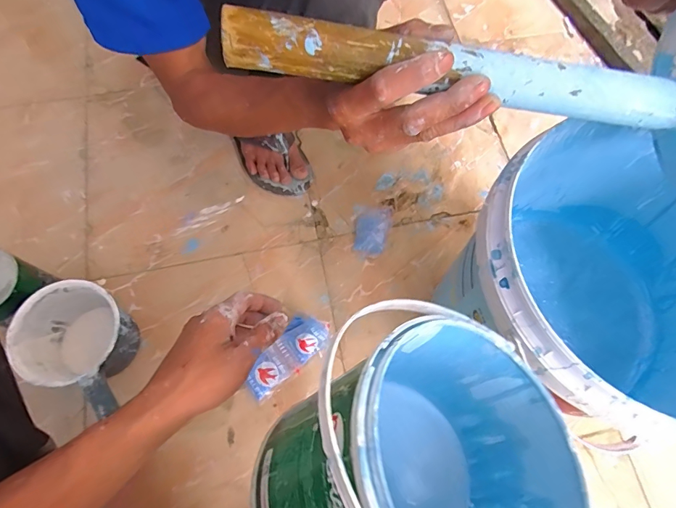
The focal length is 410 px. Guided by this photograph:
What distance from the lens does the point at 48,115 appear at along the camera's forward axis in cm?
83.4

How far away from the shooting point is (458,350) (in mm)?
339

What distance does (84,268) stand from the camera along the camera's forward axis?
733 mm

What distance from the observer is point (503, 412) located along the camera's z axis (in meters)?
0.347

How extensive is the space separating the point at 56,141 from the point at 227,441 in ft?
2.149

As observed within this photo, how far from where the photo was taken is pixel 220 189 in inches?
30.89

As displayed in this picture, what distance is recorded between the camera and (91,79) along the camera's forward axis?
0.867 m

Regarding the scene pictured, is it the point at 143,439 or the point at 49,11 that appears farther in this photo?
the point at 49,11

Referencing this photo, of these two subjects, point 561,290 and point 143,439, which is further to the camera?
point 561,290

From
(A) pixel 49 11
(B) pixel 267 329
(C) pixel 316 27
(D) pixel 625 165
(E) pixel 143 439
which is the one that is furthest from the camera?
(A) pixel 49 11

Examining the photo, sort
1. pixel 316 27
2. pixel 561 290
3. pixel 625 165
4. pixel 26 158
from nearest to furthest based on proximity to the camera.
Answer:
pixel 316 27 < pixel 625 165 < pixel 561 290 < pixel 26 158

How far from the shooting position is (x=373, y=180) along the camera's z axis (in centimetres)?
78.3

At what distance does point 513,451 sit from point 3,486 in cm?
38.7

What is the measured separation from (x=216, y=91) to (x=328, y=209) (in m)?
0.350

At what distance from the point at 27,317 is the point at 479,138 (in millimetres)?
828

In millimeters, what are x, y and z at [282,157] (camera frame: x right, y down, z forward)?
(-102, -177, 756)

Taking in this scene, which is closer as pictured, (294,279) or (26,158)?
(294,279)

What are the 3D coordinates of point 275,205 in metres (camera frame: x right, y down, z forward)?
(-0.116, -0.090, 0.759)

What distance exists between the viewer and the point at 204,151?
2.649 feet

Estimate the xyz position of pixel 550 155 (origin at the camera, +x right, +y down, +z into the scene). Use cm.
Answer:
(23.4, -10.8, 45.2)

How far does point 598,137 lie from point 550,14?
704mm

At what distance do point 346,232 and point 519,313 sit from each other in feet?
1.403

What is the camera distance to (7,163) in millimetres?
791
